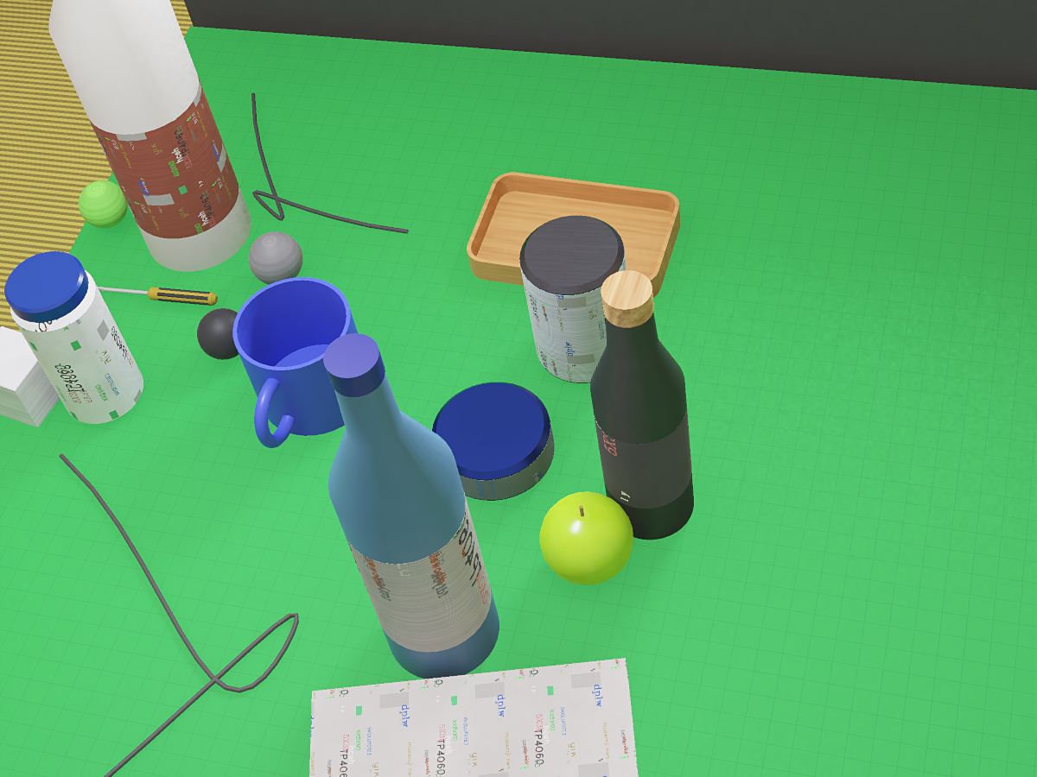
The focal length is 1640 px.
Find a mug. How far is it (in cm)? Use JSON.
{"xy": [289, 339], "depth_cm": 124.8}
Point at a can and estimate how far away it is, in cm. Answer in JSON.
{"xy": [497, 439], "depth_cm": 114.8}
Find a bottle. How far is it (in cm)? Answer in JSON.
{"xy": [641, 413], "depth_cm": 101.0}
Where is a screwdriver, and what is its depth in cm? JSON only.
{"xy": [171, 295], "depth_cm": 130.4}
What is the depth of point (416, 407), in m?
1.218
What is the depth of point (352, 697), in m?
1.060
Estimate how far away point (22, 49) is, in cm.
249.5
